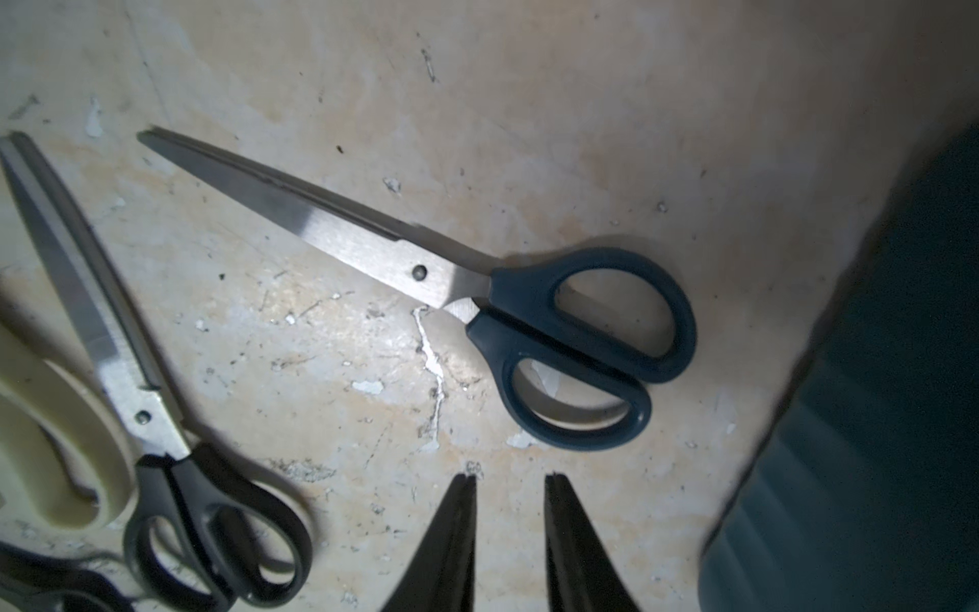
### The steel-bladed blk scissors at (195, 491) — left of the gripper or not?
Yep.

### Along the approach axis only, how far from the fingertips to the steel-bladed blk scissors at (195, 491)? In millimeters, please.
18 mm.

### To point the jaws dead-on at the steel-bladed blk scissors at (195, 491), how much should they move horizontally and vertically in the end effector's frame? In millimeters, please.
112 mm left; 26 mm down.

